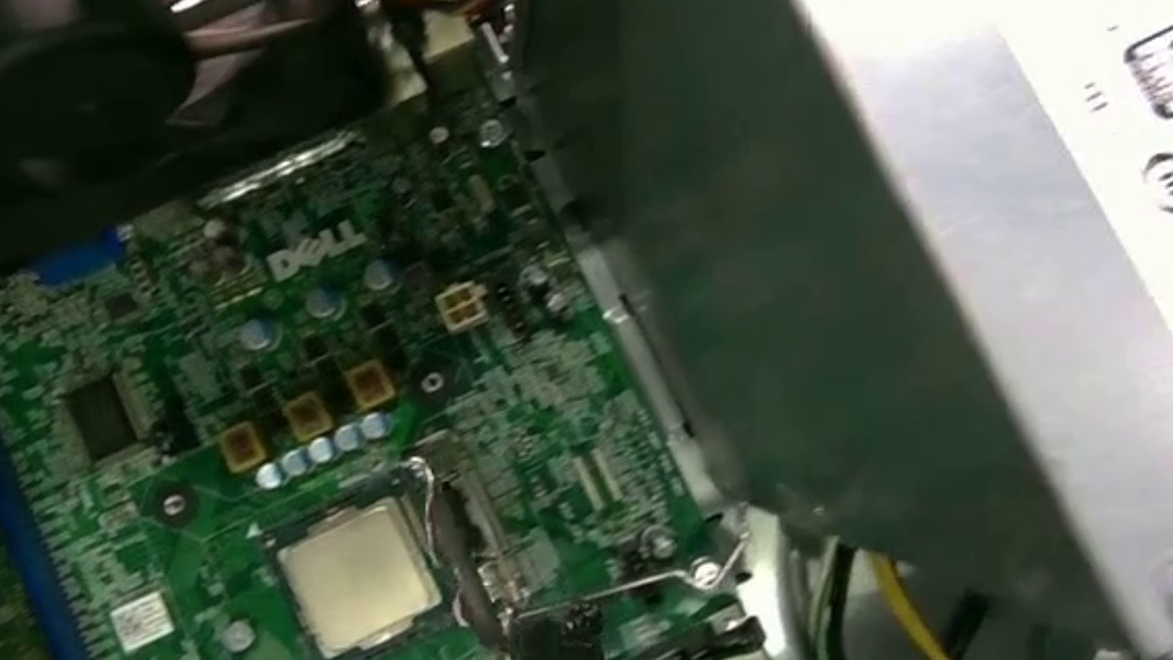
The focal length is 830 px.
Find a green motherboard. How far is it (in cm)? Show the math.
Position in the image: (233, 407)
Edges: (56, 572), (599, 309)
Apparent span = √((599 − 56)² + (572 − 309)²) = 603 px
True span ≈ 15.9 cm
Distance = focal length × true span ÷ apparent span = 830 × 15.9 ÷ 603 = 21.9 cm
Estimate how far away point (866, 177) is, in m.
0.089
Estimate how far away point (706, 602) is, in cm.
21.6
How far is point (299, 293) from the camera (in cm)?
22.2
